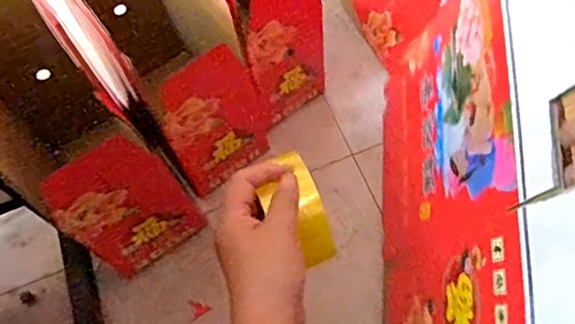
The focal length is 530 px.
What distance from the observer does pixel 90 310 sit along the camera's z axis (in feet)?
2.684

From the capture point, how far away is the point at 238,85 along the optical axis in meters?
0.766

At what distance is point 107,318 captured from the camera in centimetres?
82.1

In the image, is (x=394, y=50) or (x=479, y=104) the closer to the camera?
(x=479, y=104)

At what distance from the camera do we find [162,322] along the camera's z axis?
0.828 meters

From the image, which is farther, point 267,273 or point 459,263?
point 459,263

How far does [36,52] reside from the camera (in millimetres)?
844

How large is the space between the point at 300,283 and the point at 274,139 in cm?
62.3

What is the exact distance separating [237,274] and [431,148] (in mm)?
348

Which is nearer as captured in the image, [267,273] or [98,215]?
[267,273]

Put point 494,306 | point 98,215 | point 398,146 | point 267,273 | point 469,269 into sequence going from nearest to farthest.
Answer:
point 267,273
point 494,306
point 469,269
point 98,215
point 398,146

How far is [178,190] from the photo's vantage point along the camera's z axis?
81.8 cm

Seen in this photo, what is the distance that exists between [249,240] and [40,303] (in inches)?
23.96

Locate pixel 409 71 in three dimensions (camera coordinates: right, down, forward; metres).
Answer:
(0.179, -0.133, 0.754)

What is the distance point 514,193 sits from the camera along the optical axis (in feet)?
1.441

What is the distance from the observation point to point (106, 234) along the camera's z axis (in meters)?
0.739

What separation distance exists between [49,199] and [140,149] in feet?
0.482

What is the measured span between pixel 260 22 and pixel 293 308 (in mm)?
479

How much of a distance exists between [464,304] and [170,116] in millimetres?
427

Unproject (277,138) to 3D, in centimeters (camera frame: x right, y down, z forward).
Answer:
(-1.5, -4.6, 98.2)

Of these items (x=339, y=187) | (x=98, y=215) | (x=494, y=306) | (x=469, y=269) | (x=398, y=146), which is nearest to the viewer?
(x=494, y=306)

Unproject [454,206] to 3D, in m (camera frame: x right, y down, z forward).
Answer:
(0.179, 0.047, 0.562)

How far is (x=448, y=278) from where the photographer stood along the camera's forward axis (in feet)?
1.804
